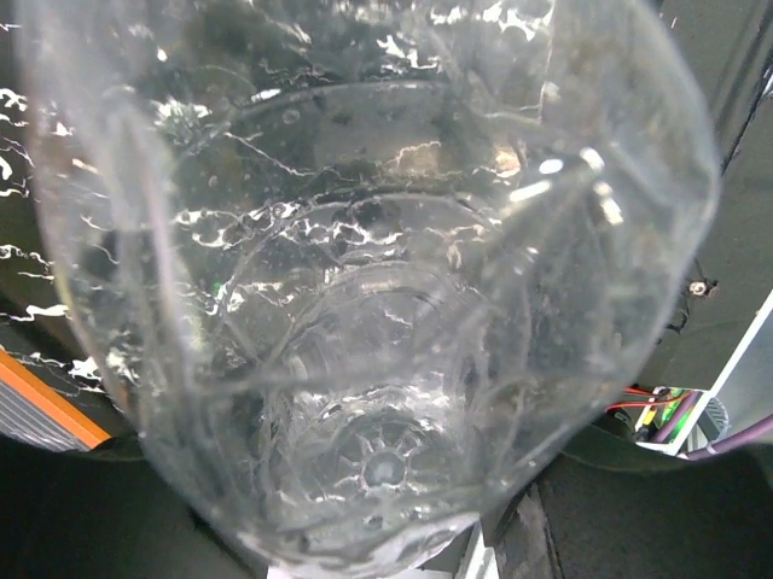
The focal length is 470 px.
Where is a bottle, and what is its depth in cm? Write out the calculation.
Location: (371, 241)
Edges: (59, 288), (678, 288)
Apparent span = 678 - 59 = 619 px
Actual span ≈ 40.9 cm
Distance from the camera = focal length × actual span / apparent span = 470 × 40.9 / 619 = 31.1 cm
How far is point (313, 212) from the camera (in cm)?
27.7
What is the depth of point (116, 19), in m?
0.237
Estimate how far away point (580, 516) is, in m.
0.063
